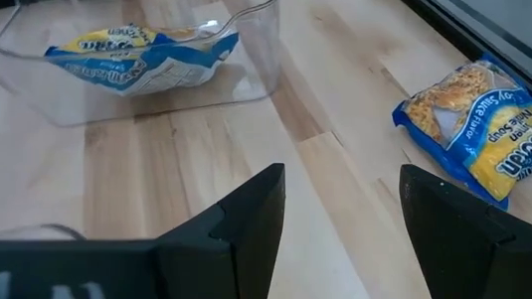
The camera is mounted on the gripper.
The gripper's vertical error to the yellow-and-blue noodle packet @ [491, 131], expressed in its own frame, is 1.8 inches down.
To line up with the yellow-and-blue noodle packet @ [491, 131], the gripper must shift right.
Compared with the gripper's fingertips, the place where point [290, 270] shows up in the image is lower.
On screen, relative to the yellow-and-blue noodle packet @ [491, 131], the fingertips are lower.
